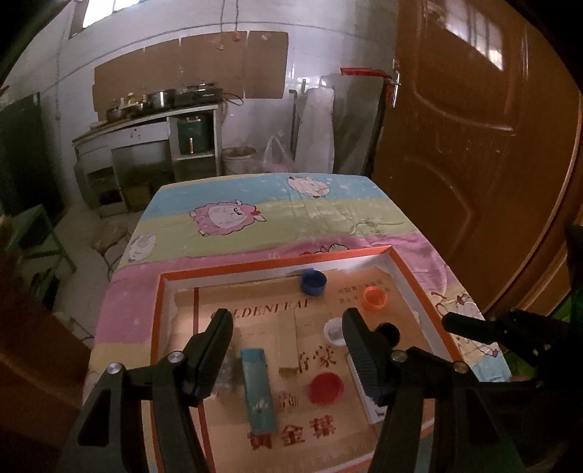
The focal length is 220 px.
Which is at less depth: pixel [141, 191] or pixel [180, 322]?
Pixel [180, 322]

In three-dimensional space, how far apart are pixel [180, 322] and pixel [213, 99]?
56.4 in

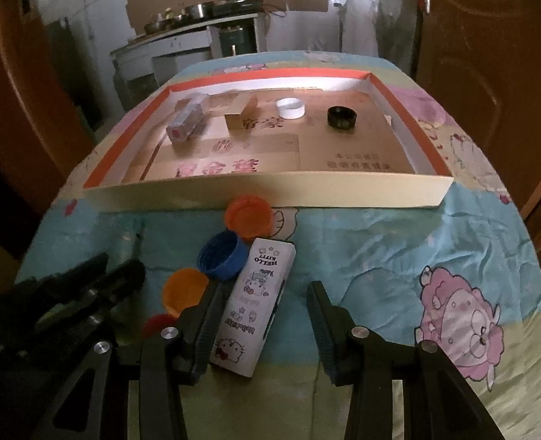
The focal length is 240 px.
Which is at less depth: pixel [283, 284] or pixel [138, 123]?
Pixel [283, 284]

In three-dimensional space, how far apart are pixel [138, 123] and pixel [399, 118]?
11.7 in

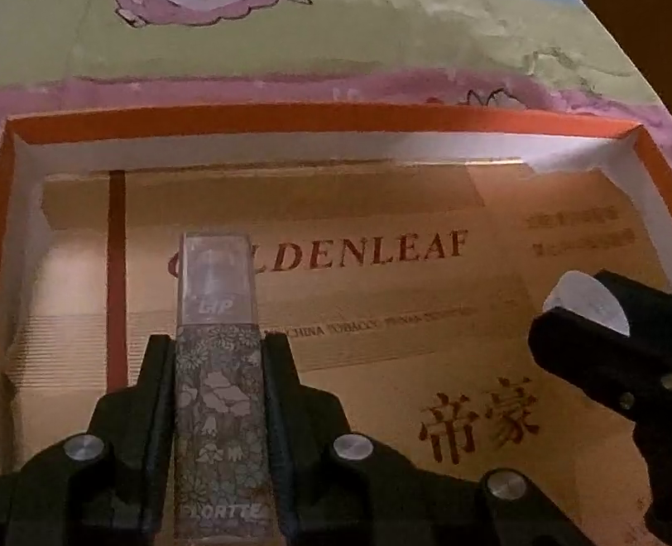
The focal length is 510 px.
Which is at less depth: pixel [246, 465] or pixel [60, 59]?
Pixel [246, 465]

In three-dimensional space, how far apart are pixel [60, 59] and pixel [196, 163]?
4.0 in

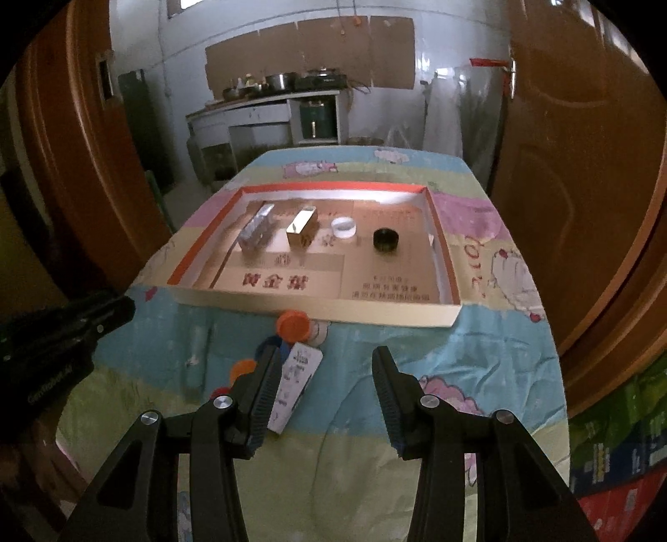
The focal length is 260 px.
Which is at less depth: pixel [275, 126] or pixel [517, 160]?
Pixel [517, 160]

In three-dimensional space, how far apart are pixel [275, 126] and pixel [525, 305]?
80.8 in

